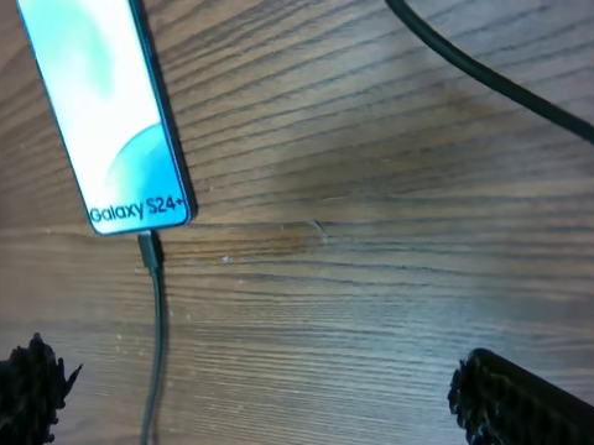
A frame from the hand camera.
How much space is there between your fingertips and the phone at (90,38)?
19.8 cm
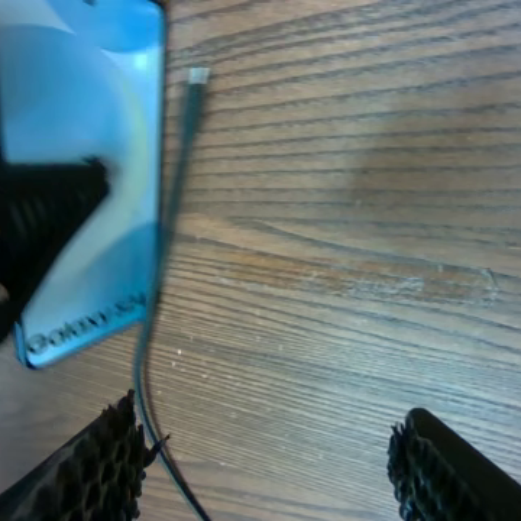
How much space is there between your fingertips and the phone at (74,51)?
16.1 cm
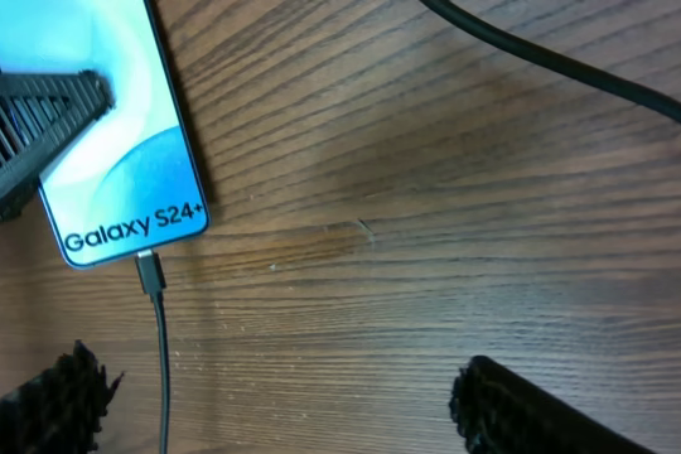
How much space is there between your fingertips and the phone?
15.3 cm
